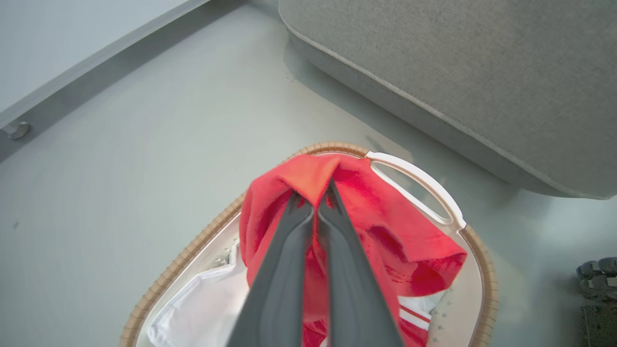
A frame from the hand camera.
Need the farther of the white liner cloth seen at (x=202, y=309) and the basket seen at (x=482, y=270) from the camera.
the white liner cloth
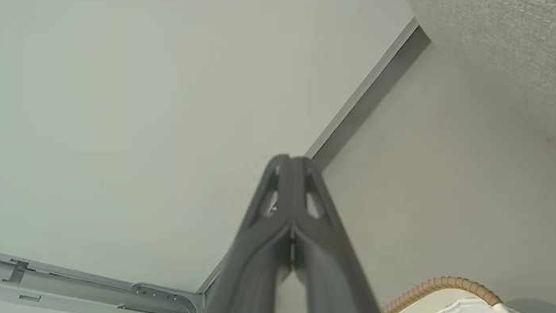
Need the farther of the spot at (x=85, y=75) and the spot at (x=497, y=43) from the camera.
the spot at (x=85, y=75)
